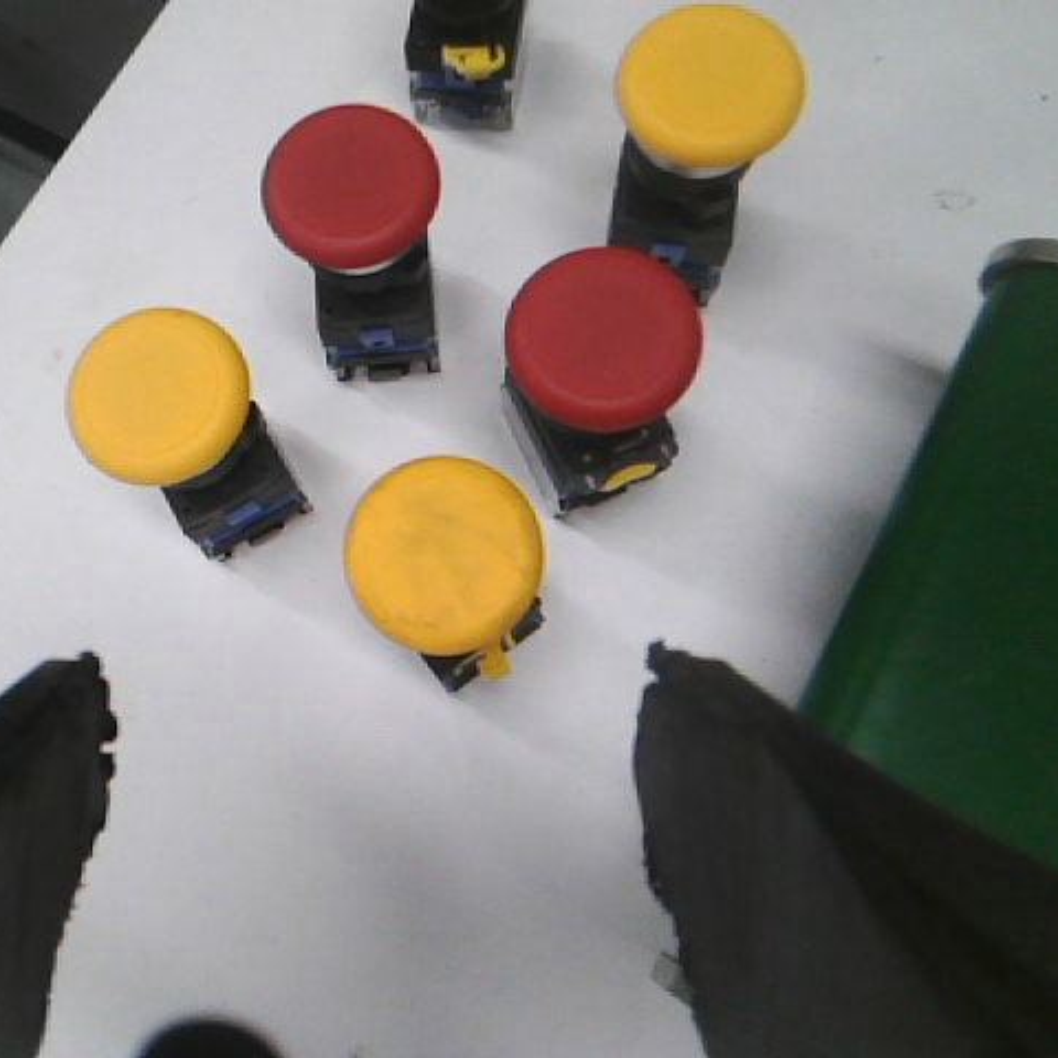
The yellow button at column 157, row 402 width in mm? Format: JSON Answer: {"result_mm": 37}
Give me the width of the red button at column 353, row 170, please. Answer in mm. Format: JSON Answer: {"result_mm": 37}
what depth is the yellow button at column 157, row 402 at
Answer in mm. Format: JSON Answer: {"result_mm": 219}
